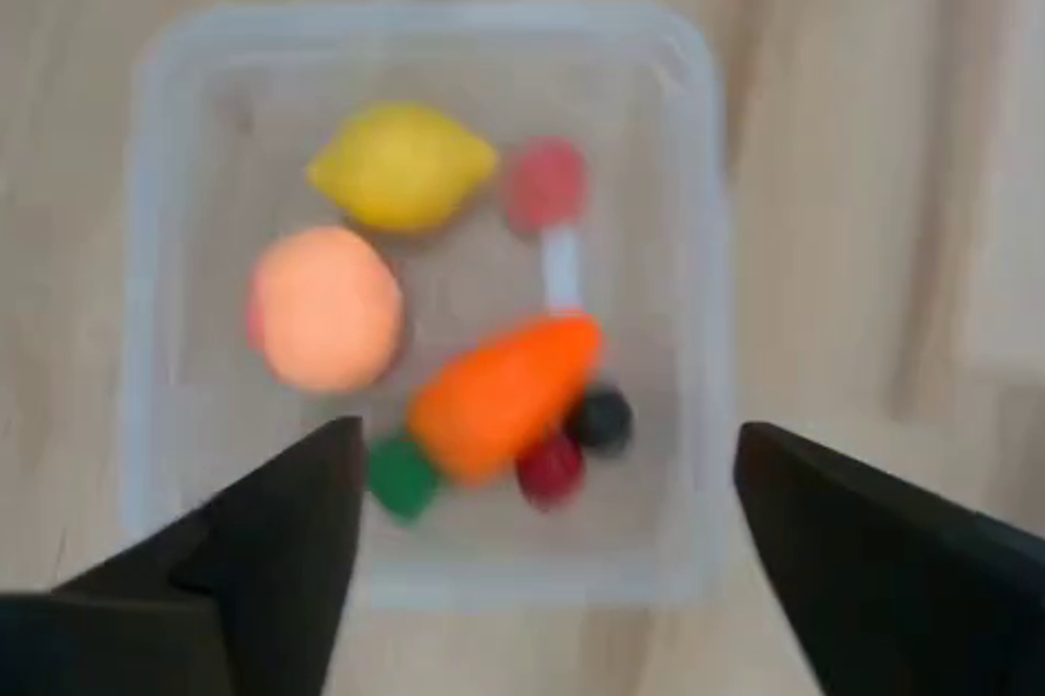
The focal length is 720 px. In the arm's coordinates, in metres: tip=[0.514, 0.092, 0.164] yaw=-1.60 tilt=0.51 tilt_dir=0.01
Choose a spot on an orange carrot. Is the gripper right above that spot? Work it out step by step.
Orange carrot: pixel (501, 396)
Where the gripper would land: (519, 446)
Error right in the picture ≈ -0.005 m
Error up in the picture ≈ 0.016 m
Picture right, in the arm's axes = (cos(yaw), sin(yaw)) = (cos(-1.60), sin(-1.60)) = (-0.029, -1.000)
Picture up, in the arm's axes = (-sin(yaw), cos(yaw)) = (1.000, -0.029)
Move = error right × picture right + error up × picture up = -0.005 × (-0.029, -1.000) + 0.016 × (1.000, -0.029) = (0.016, 0.005) m
New position = tip + move = (0.514, 0.092) + (0.016, 0.005) = (0.530, 0.097) m
Length of the move = √(0.016² + 0.005²) = 0.017 m
Lined up (within 0.02 m)? 0.017 < 0.02, so yes
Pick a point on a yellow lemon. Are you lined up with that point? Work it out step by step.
Yellow lemon: pixel (401, 165)
Where the gripper would land: (519, 446)
Error right in the picture ≈ -0.037 m
Error up in the picture ≈ 0.089 m
Picture right, in the arm's axes = (cos(yaw), sin(yaw)) = (cos(-1.60), sin(-1.60)) = (-0.029, -1.000)
Picture up, in the arm's axes = (-sin(yaw), cos(yaw)) = (1.000, -0.029)
Move = error right × picture right + error up × picture up = -0.037 × (-0.029, -1.000) + 0.089 × (1.000, -0.029) = (0.090, 0.034) m
New position = tip + move = (0.514, 0.092) + (0.090, 0.034) = (0.604, 0.126) m
Length of the move = √(0.090² + 0.034²) = 0.096 m
Lined up (within 0.02 m)? 0.096 ≥ 0.02, so no
